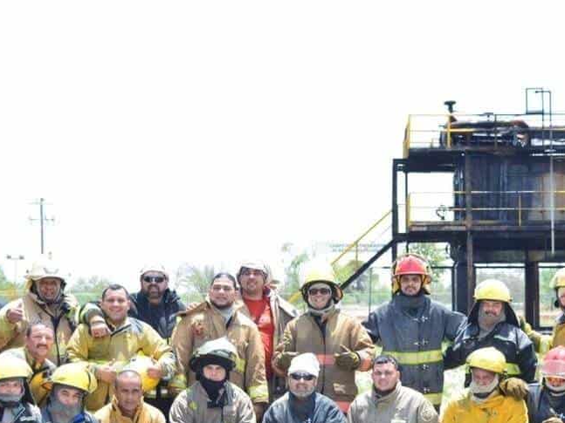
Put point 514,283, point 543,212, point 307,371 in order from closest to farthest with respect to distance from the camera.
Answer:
point 307,371 → point 543,212 → point 514,283

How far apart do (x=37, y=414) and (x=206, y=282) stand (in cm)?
2285

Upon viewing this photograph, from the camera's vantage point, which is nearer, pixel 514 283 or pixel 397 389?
pixel 397 389

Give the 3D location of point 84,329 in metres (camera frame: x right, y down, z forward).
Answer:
(-1.63, 0.97, 8.05)

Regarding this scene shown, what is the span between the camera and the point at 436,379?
27.3 ft

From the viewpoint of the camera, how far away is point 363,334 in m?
8.37

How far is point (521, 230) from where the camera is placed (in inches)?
957

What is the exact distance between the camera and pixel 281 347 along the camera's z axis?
27.3 ft

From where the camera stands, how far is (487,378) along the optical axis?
749 cm

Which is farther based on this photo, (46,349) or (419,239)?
(419,239)

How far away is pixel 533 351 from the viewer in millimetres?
8107

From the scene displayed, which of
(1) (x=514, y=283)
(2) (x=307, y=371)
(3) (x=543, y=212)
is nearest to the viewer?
(2) (x=307, y=371)

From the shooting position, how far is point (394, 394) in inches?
302

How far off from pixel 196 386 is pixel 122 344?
74 centimetres

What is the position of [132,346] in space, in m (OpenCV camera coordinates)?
(-1.24, 1.12, 8.07)

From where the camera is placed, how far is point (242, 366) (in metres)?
8.19

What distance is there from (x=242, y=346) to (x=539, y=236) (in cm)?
1841

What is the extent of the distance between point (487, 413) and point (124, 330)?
9.98 feet

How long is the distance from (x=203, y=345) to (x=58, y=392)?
1.21 metres

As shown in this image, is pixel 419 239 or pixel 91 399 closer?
pixel 91 399

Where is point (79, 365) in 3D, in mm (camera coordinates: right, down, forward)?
(-1502, 1143, 7245)

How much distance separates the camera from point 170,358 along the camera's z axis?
8014 millimetres

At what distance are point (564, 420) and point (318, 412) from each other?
1.96 metres
